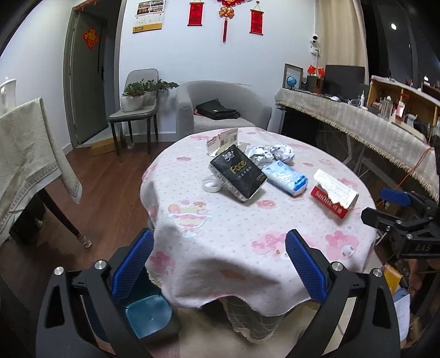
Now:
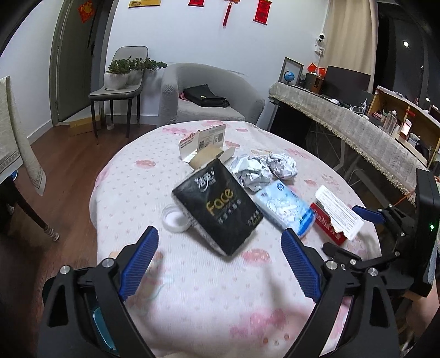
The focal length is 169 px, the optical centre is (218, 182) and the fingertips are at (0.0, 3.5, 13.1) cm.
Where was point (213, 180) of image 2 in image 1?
[233, 155]
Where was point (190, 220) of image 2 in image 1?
[222, 179]
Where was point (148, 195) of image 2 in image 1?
[190, 175]
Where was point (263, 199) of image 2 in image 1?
[267, 171]
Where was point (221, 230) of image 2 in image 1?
[240, 182]
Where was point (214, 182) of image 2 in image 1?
[233, 157]
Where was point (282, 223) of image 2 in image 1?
[282, 185]
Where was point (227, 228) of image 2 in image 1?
[244, 182]
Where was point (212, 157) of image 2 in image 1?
[231, 144]
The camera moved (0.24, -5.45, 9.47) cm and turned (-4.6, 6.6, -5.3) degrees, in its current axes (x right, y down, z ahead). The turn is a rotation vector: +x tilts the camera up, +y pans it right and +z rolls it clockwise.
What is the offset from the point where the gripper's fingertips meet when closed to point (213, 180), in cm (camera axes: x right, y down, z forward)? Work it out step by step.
Match in image 1: (233, 155)
Lens distortion: small
With the camera's turn undone = (233, 155) rotated by (4.6, -6.6, 5.3) degrees = (217, 142)
Shift in y = 142 - 180 = -38 px
Pixels from centre = 142 - 182 = -40 px
Depth = (focal length * move down - pixels from centre * move ahead) / shift = (169 * (-5.45) - (-40) * 9.47) / (-38) = (-921.05 - (-378.8)) / (-38) = -542.25 / (-38) = 14.3 cm
Right of the camera = (x - centre x) * depth / focal length = (213 - 218) * 14.3 / 169 = -0.4 cm
Down from the camera = (y - centre y) * depth / focal length = (180 - 182) * 14.3 / 169 = -0.2 cm
Offset = (right, down, depth) - fingertips = (-0.4, -0.2, 14.3) - (0.0, 3.5, 13.1) = (-0.4, -3.7, 1.2) cm
Between the fingers? no
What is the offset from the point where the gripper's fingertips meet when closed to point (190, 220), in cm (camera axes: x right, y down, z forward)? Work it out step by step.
Match in image 1: (222, 179)
Lens distortion: small
With the camera's turn undone = (222, 179) rotated by (4.6, -6.6, 5.3) degrees = (203, 165)
Shift in y = 165 - 220 = -55 px
Pixels from centre = 165 - 182 = -17 px
Depth = (focal length * move down - pixels from centre * move ahead) / shift = (169 * (-5.45) - (-17) * 9.47) / (-55) = (-921.05 - (-160.99)) / (-55) = -760.06 / (-55) = 13.8 cm
Right of the camera = (x - centre x) * depth / focal length = (190 - 218) * 13.8 / 169 = -2.3 cm
Down from the camera = (y - centre y) * depth / focal length = (220 - 182) * 13.8 / 169 = 3.1 cm
Offset = (right, down, depth) - fingertips = (-2.3, 3.1, 13.8) - (0.0, 3.5, 13.1) = (-2.3, -0.4, 0.7) cm
Between the fingers? maybe
